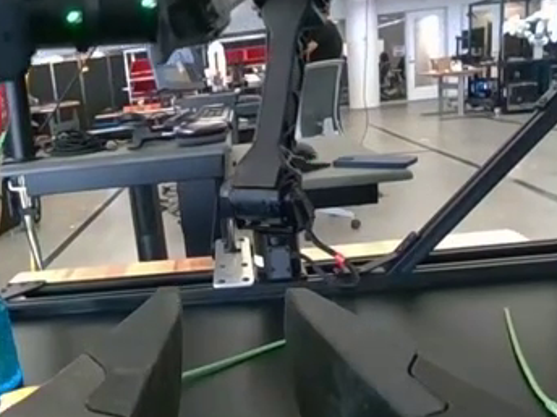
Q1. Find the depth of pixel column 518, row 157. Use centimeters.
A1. around 63.4 centimeters

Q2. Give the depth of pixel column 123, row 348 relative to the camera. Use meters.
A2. around 0.072 meters

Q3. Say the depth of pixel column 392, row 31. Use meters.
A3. around 4.847 meters

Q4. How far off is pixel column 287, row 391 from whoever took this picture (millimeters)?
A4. around 449 millimeters

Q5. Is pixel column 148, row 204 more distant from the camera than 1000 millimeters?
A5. yes

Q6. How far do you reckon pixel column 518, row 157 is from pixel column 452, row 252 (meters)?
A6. around 0.137 meters

